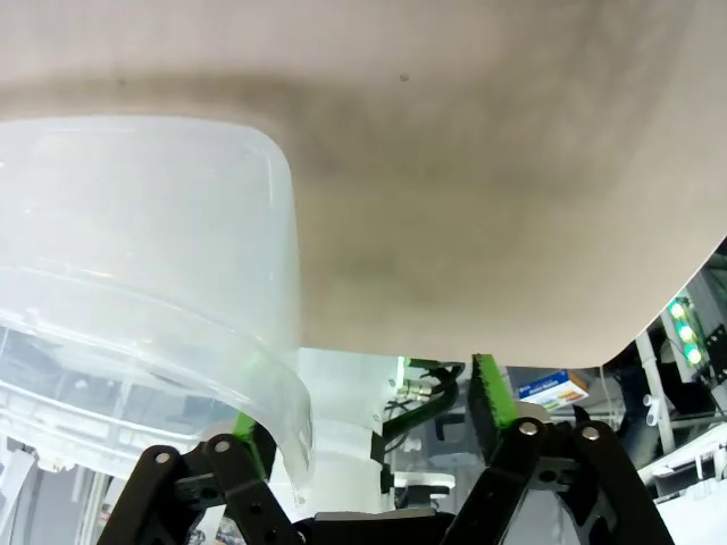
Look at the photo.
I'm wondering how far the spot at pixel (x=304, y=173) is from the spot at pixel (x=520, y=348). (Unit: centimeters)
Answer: That's roughly 18.0 cm.
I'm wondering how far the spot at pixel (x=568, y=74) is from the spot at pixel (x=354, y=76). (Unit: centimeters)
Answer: That's roughly 7.2 cm.
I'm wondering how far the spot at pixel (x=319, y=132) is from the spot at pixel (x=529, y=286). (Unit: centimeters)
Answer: That's roughly 13.2 cm.
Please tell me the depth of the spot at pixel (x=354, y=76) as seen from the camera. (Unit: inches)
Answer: 4.9 in or so.
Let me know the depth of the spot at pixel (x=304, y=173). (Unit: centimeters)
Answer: Depth: 15.8 cm.
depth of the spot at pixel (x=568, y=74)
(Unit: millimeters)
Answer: About 115 mm from the camera.
